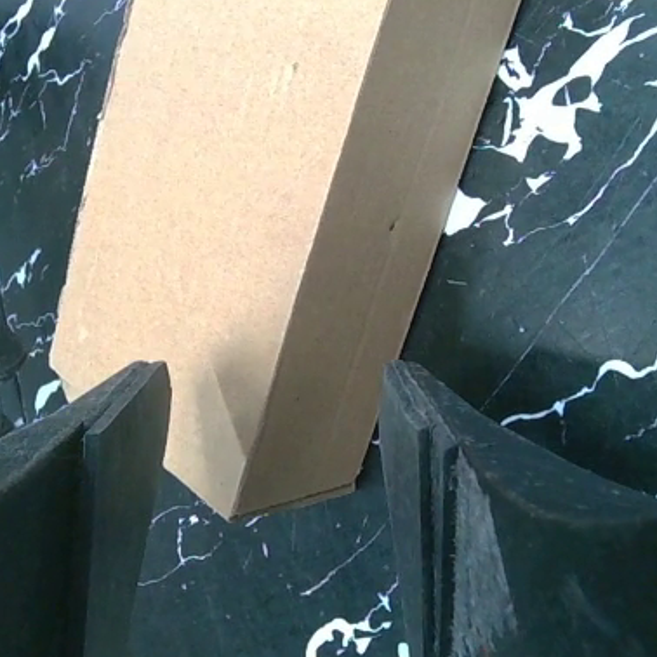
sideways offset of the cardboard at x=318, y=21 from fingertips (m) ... right 0.012
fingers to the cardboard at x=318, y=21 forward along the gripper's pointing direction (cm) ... 5.8
